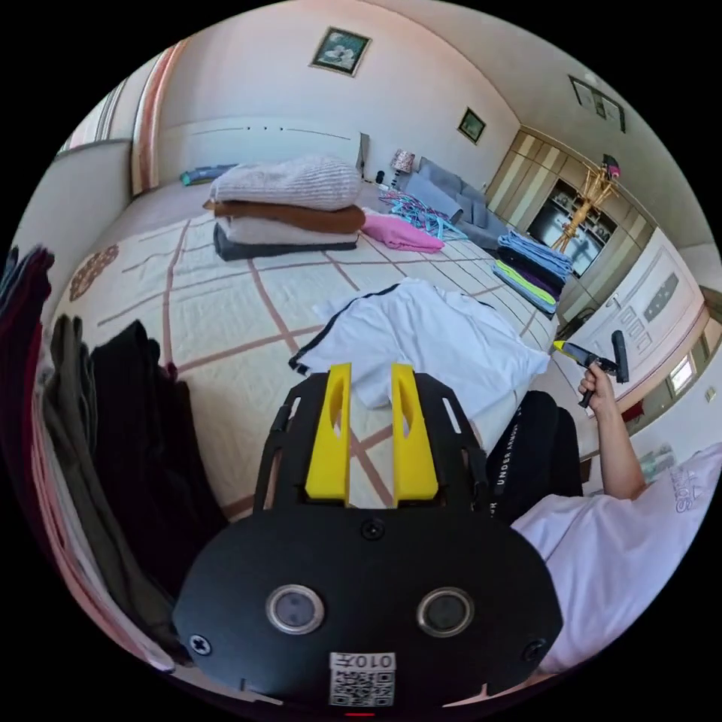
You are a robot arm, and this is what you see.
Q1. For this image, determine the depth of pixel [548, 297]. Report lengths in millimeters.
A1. ~792 mm

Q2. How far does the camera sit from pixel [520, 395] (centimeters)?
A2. ~44.2 cm

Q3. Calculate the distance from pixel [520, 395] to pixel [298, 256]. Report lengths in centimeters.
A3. ~66.5 cm

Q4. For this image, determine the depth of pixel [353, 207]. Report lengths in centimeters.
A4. ~48.4 cm

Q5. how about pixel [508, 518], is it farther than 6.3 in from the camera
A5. Yes

